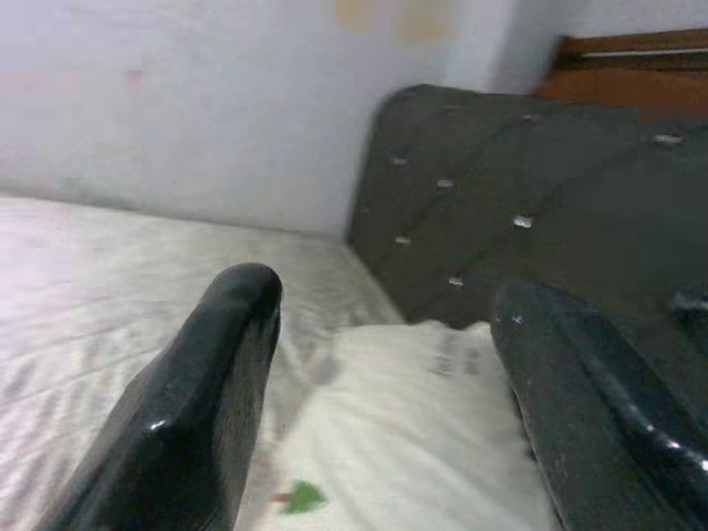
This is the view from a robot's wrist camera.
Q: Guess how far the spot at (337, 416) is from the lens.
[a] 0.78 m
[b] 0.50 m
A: [b]
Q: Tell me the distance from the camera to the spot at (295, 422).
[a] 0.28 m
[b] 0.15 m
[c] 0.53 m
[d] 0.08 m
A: [c]
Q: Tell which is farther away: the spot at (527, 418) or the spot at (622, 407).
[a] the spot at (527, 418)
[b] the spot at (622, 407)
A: [a]
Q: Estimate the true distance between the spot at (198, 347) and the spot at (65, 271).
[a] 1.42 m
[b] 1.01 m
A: [b]
